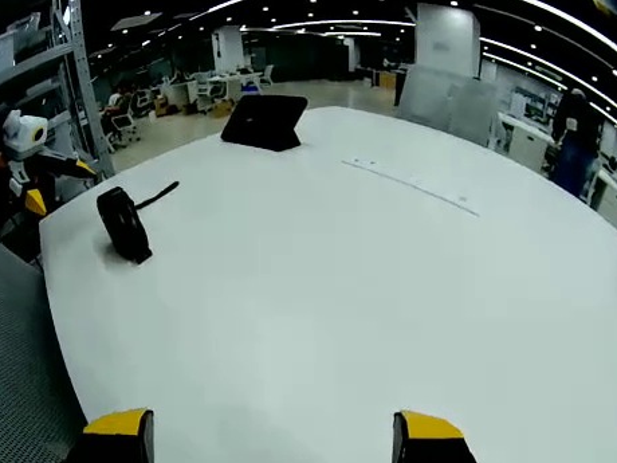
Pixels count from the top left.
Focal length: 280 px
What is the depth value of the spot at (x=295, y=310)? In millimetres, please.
261 millimetres.
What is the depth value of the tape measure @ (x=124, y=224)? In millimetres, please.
312 millimetres.
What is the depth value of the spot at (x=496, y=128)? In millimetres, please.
1034 millimetres.
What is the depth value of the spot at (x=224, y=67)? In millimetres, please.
4738 millimetres.
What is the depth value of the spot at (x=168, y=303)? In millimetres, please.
258 millimetres.
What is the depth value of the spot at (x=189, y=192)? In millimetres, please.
443 millimetres.
